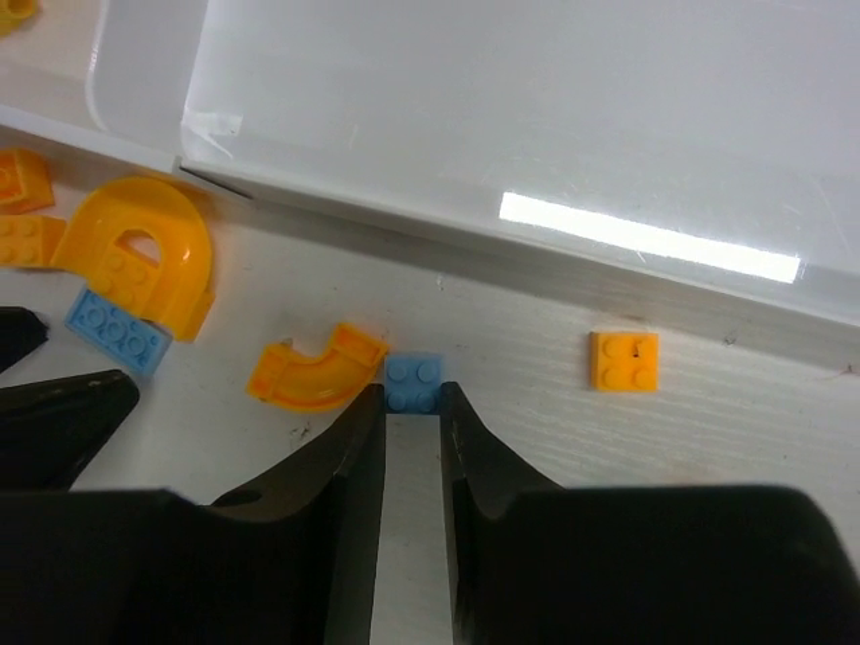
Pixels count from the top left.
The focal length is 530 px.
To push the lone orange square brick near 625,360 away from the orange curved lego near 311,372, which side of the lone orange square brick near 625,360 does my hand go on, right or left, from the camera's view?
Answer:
left
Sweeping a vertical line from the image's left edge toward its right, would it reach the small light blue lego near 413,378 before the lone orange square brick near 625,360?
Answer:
yes
